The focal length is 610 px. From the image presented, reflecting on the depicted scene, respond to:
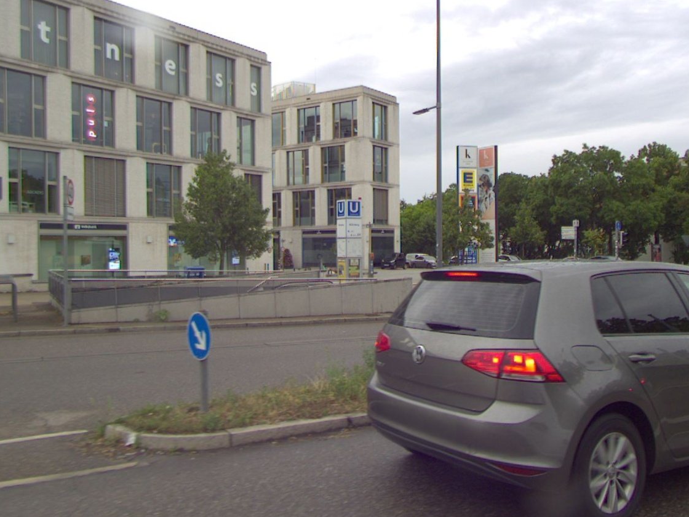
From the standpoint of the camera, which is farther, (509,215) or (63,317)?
(509,215)

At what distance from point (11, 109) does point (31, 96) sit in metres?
7.34

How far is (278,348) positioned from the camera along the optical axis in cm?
1070

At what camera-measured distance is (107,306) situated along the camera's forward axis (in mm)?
14024

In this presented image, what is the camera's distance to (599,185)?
68.4m

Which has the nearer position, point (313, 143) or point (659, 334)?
point (659, 334)

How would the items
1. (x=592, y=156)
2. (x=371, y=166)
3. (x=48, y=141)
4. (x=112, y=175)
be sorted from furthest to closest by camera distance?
(x=592, y=156) > (x=371, y=166) > (x=112, y=175) > (x=48, y=141)

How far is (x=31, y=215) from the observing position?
3198cm

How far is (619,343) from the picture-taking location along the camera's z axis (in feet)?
11.2

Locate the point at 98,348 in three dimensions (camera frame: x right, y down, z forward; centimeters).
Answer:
(-428, 150, 1044)

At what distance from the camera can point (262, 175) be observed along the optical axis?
4606 centimetres

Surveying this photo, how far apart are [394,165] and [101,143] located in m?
32.2

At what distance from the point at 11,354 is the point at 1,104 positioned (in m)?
26.2

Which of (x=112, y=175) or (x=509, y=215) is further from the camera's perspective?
(x=509, y=215)

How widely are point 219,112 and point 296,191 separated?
18.7 m

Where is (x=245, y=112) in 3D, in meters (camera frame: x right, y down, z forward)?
(-7.34, -10.44, 44.52)

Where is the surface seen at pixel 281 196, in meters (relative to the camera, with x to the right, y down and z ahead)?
(-6.41, -6.07, 61.15)

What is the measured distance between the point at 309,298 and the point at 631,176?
2418 inches

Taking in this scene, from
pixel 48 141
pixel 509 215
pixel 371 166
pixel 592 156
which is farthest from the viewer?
pixel 509 215

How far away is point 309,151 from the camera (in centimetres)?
5917

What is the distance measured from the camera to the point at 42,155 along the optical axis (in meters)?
32.7

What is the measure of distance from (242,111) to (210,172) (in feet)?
55.7

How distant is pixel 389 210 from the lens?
6027 cm
